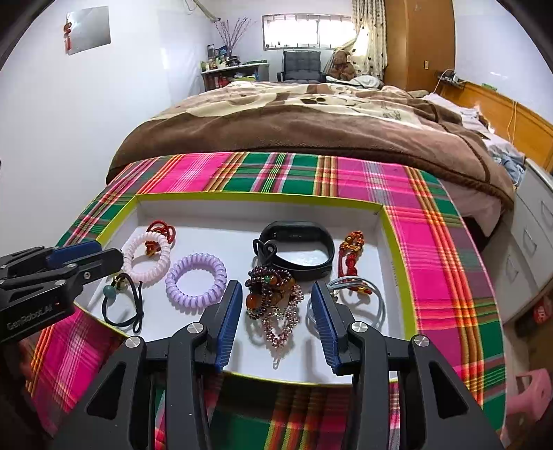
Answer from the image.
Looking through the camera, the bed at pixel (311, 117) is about 26.7 in away.
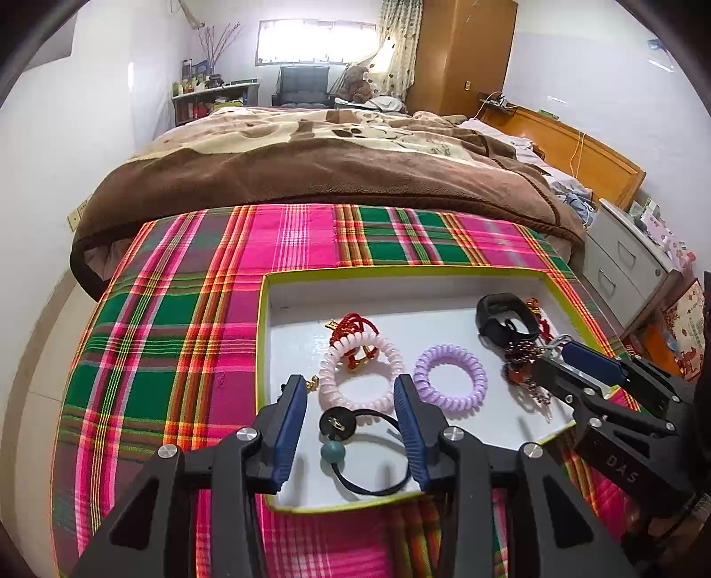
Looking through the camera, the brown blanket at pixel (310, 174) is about 22.6 in away.
